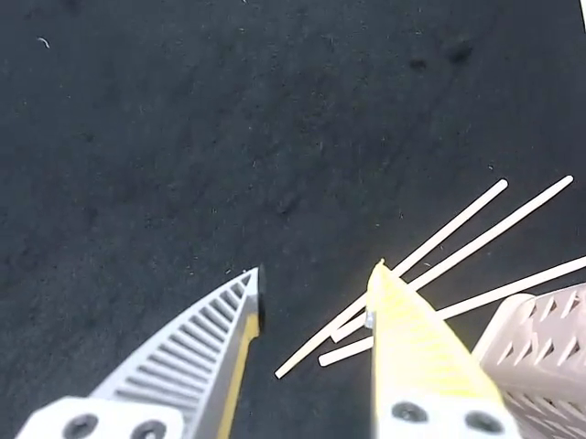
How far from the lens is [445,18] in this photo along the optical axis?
0.322 meters

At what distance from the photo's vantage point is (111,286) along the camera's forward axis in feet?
0.815

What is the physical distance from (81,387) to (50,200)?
4.55 inches

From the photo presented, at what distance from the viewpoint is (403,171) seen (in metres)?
0.281

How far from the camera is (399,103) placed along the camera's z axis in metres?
0.297

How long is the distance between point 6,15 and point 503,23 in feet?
1.240

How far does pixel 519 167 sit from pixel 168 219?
238 mm

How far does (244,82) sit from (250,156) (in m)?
0.058

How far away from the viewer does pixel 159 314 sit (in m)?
0.245

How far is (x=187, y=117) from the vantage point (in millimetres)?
285

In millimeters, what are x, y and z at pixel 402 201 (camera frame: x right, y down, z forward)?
(73, -12, 274)

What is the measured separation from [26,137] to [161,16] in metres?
0.131

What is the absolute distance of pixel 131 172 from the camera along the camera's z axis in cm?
27.2

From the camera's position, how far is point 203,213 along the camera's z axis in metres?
0.266

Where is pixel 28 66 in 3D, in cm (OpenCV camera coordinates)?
(-18.6, -10.9, 29.2)

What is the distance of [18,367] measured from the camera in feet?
0.754

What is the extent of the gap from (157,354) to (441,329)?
6.8 centimetres

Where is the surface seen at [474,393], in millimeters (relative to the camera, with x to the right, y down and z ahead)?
(36, 34, 82)
